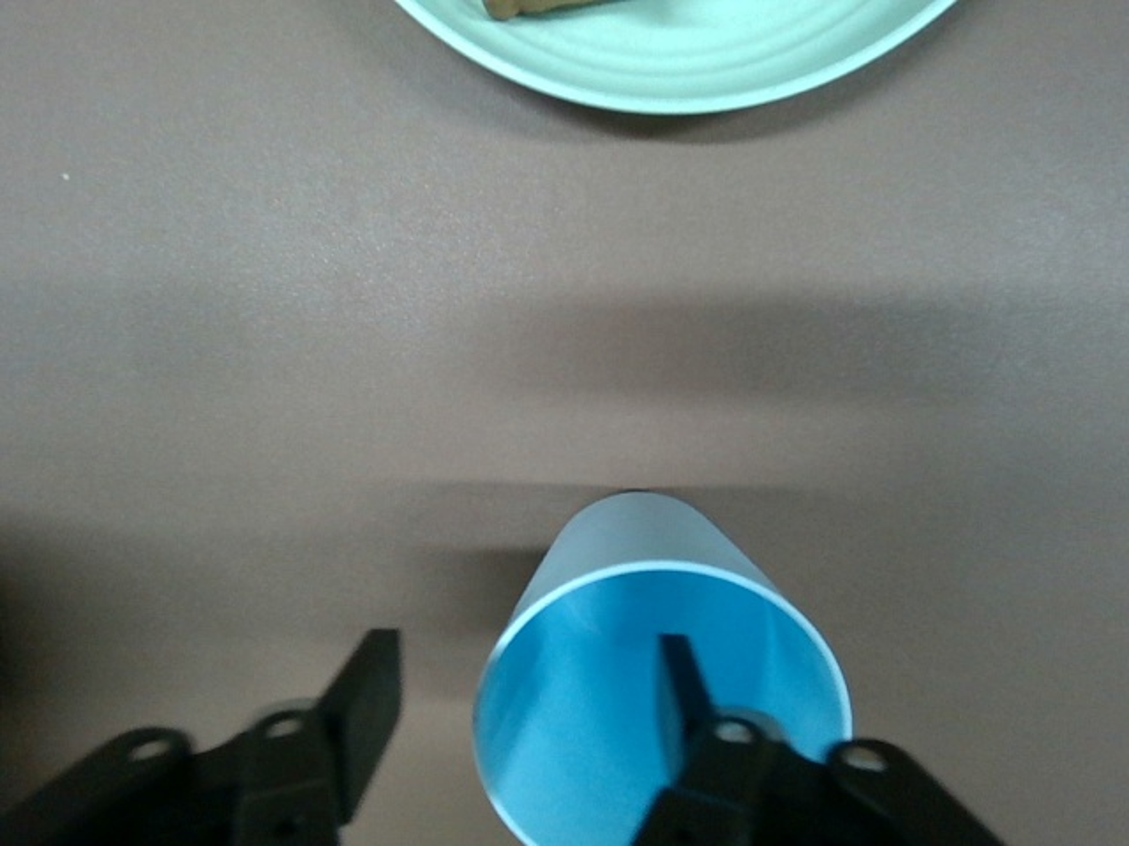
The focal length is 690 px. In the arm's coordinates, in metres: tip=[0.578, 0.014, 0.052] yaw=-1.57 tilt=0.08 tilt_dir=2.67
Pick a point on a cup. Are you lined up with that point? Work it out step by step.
Cup: pixel (600, 742)
Spot straight below the gripper: (529, 676)
Error right in the image: about 0.017 m
Error up in the image: about -0.024 m
Image right, in the arm's axes = (cos(yaw), sin(yaw)) = (cos(-1.57), sin(-1.57)) = (0.001, -1.000)
Image up, in the arm's axes = (-sin(yaw), cos(yaw)) = (1.000, 0.001)
Move = error right * image right + error up * image up = 0.017 * (0.001, -1.000) + (-0.024) * (1.000, 0.001) = (-0.024, -0.017) m
Goal = tip + move = (0.578, 0.014) + (-0.024, -0.017) = (0.554, -0.003) m
Distance to move = sqrt((-0.024)^2 + (-0.017)^2) = 0.029 m
Lined up (within 0.02 m)? 0.029 >= 0.02, so no
